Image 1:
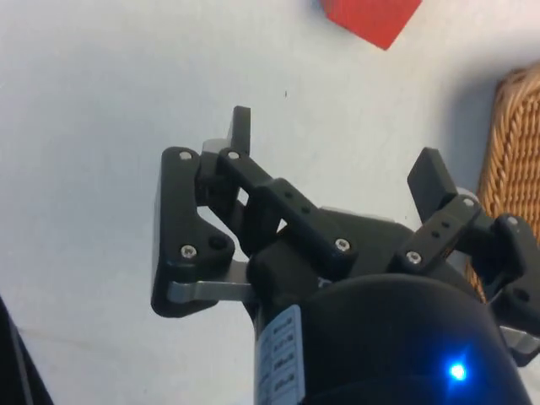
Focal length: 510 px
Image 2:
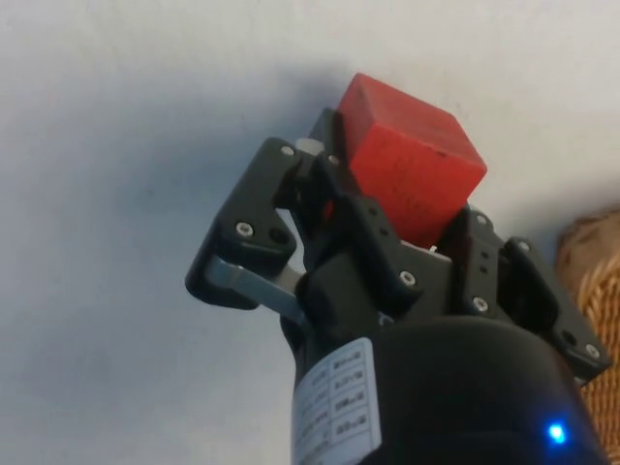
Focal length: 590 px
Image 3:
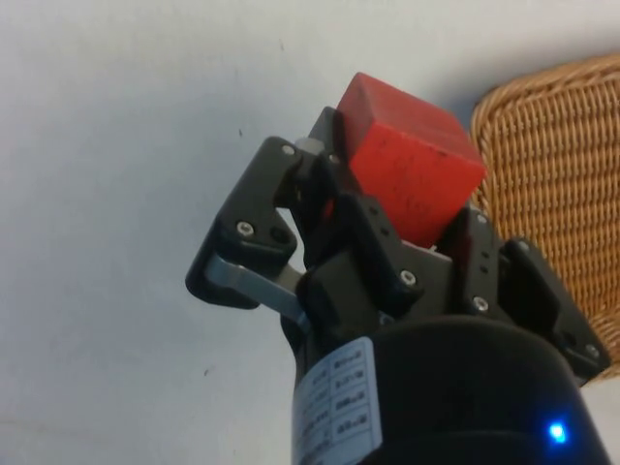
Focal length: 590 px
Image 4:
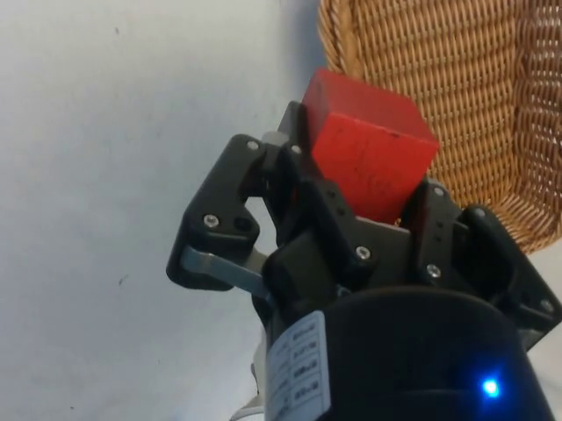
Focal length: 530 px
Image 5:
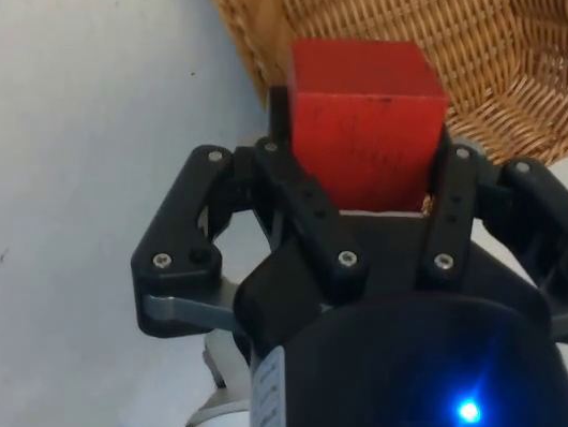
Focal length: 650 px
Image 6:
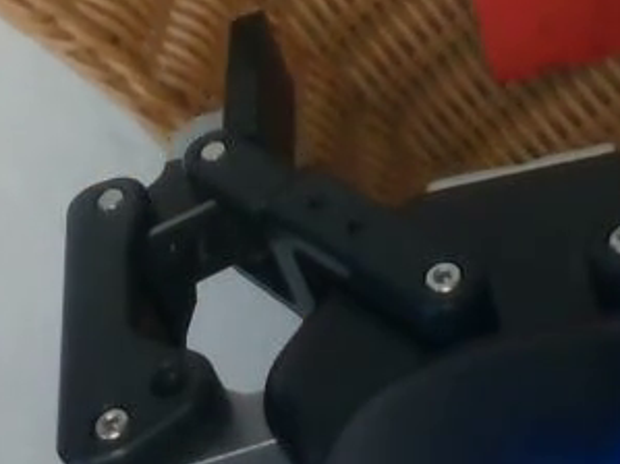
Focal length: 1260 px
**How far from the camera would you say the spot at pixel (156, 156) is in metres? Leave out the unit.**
0.412

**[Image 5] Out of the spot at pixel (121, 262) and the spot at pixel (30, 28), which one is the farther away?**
spot at pixel (121, 262)

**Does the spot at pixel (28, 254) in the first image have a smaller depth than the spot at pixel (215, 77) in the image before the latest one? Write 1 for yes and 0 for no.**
0

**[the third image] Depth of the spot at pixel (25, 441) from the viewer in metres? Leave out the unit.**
0.600

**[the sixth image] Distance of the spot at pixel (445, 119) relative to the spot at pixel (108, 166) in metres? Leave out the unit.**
0.113

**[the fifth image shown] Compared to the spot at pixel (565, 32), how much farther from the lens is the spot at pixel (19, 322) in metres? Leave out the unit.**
0.165

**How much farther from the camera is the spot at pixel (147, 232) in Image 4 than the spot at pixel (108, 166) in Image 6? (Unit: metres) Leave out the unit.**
0.100

